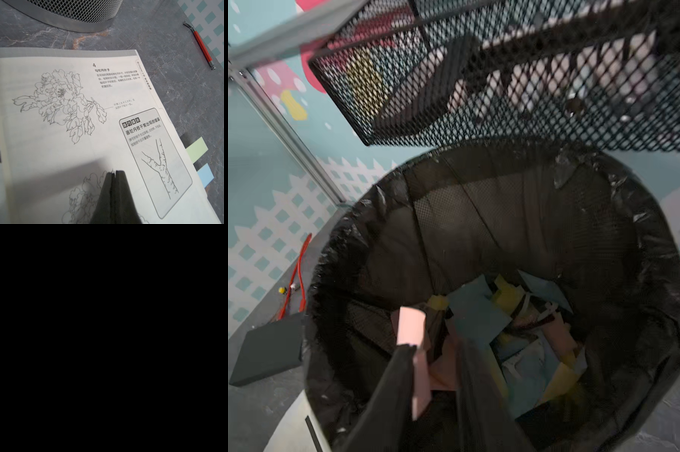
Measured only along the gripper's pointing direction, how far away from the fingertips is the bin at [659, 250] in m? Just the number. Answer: 0.058
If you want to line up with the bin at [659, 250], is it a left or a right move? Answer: right
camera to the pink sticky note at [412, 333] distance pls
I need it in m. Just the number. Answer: 0.093
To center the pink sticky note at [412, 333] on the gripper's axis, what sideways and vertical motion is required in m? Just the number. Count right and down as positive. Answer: [-0.010, -0.012]
